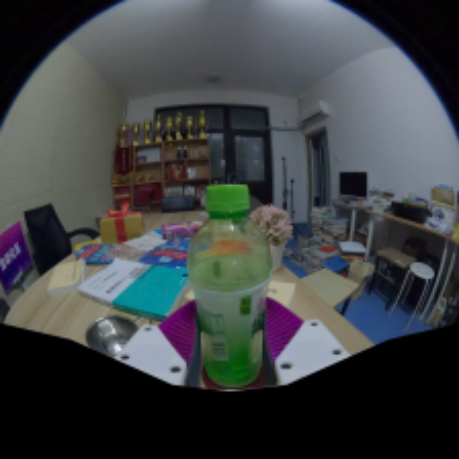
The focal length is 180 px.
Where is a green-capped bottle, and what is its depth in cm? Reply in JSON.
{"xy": [230, 261], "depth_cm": 9.1}
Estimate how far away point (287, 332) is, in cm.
8.6
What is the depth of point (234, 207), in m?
0.097
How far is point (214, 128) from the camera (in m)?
2.902
